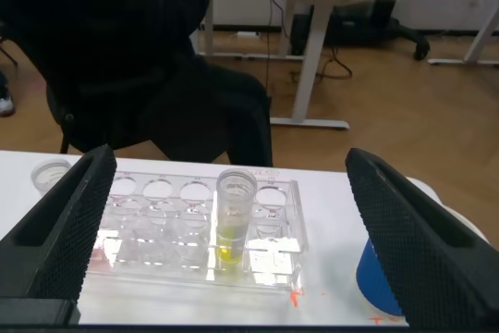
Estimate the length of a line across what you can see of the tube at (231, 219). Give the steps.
True size ≈ 2.7 cm
Edges: (218, 219), (251, 220)
Apparent size = √((251 - 218)² + (220 - 219)²) = 33 px
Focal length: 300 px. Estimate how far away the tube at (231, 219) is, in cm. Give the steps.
Distance = focal length · true size / apparent size = 300 · 2.7 / 33 = 24.5 cm
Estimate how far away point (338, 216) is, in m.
0.354
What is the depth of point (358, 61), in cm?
236.2
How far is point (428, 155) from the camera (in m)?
1.520
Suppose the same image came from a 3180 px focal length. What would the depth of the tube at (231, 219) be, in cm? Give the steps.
Distance = focal length · true size / apparent size = 3180 · 2.7 / 33 = 260.2 cm
